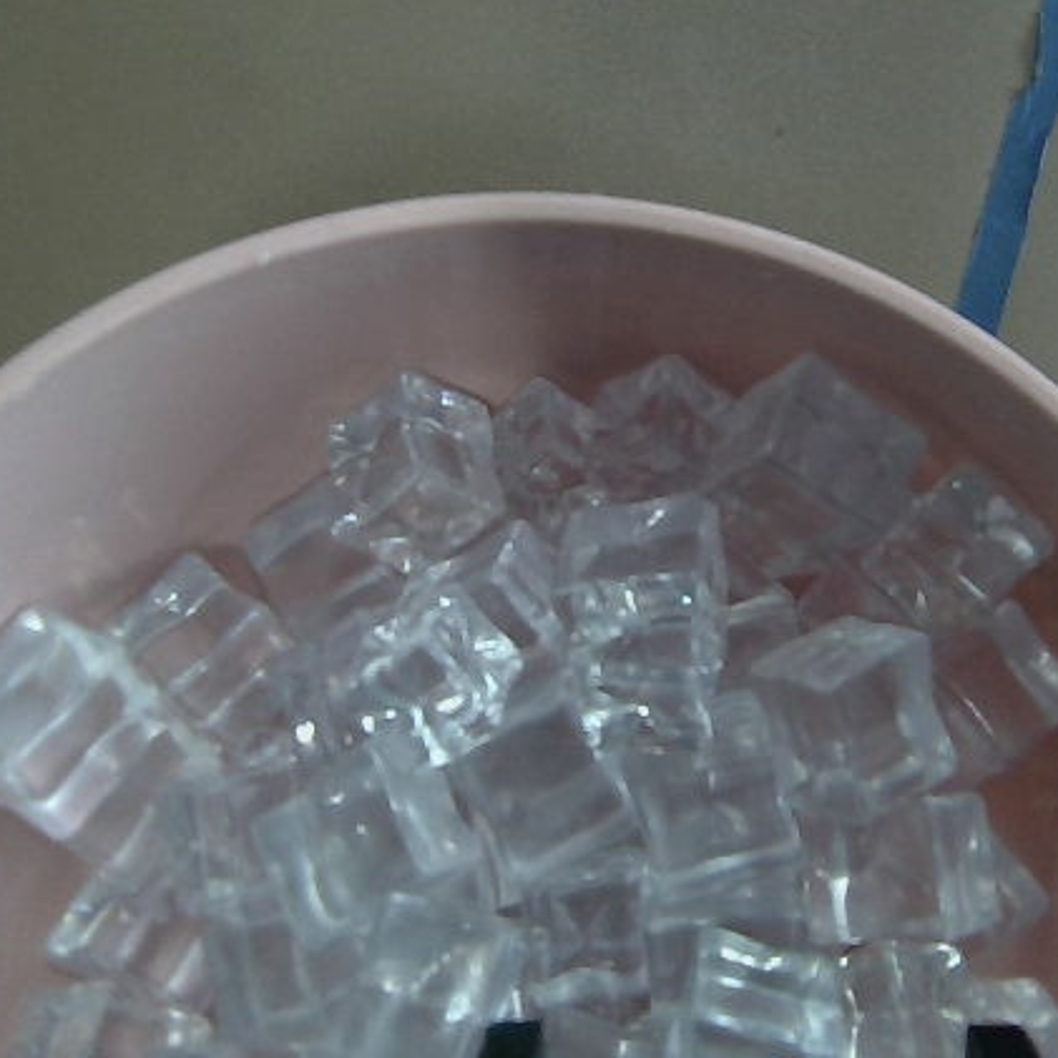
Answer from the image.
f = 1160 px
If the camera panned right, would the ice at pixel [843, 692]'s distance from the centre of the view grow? No.
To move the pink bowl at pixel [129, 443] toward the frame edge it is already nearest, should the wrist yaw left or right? Right.
